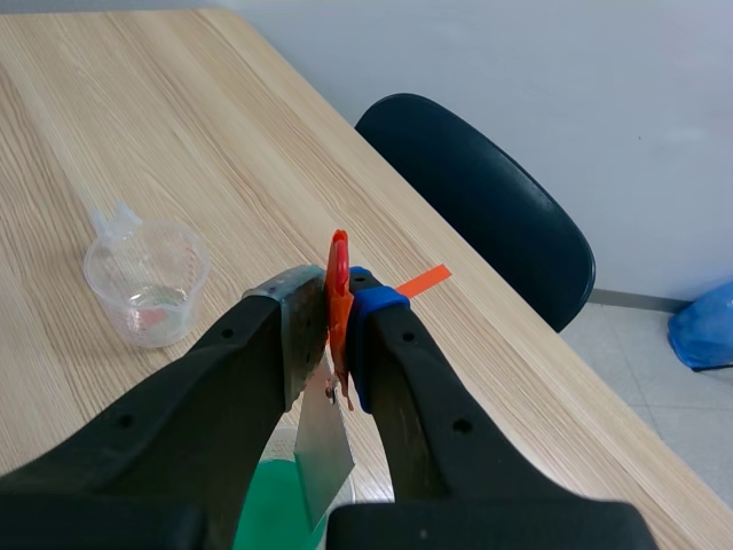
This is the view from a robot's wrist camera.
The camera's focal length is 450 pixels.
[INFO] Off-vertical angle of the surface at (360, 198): 90 deg
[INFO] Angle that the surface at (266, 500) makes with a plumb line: 81 deg
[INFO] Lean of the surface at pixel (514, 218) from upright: 34 deg
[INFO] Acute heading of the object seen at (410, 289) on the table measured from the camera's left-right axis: 38 deg
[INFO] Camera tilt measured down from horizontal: 50 deg
